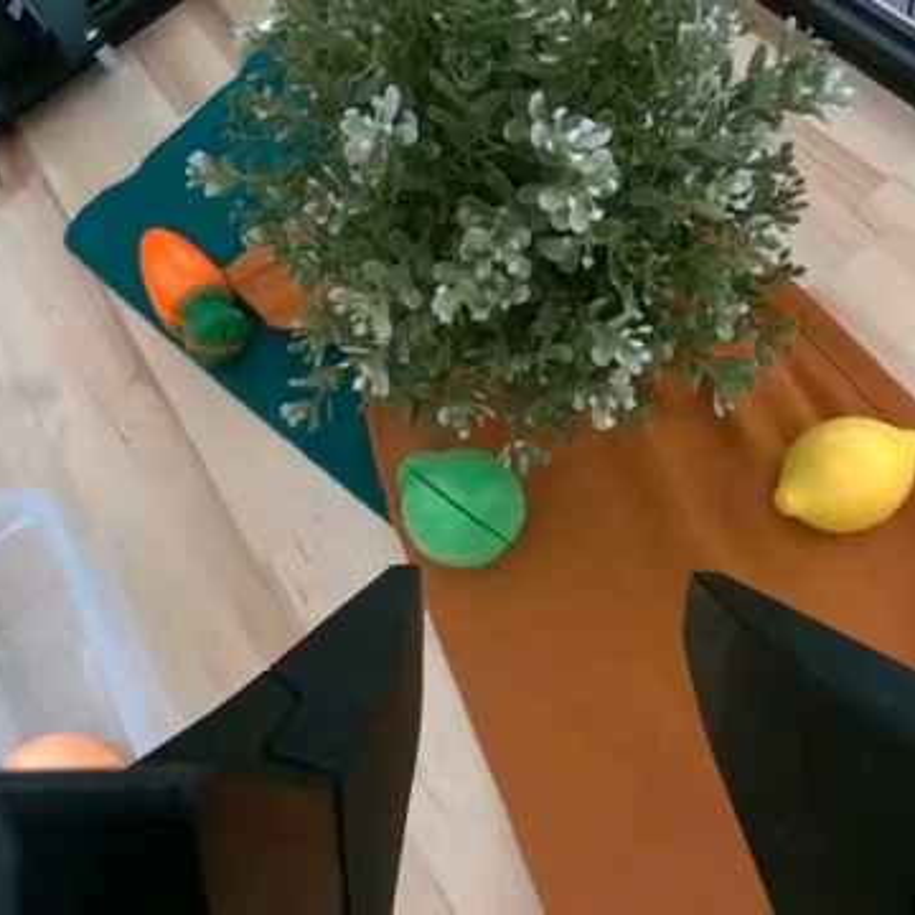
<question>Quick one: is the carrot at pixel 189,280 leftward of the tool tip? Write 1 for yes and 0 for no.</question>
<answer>1</answer>
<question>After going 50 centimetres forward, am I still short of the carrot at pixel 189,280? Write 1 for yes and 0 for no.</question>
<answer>0</answer>
